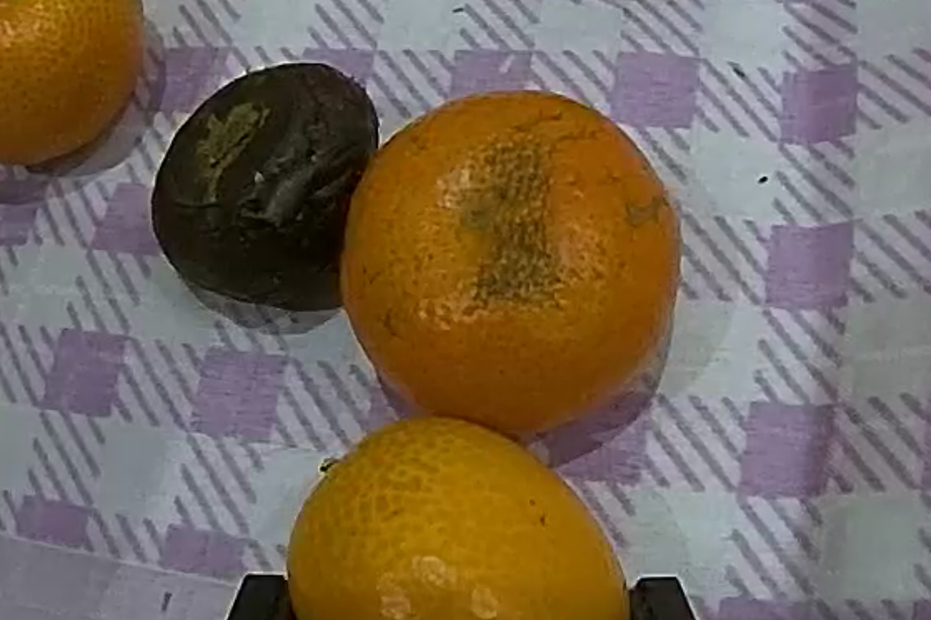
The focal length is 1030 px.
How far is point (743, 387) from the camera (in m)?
0.135
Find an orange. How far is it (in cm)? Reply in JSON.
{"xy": [458, 590], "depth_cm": 10.1}
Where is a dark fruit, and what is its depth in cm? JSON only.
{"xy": [263, 162], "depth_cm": 13.2}
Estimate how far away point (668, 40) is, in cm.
15.3
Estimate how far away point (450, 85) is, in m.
0.157
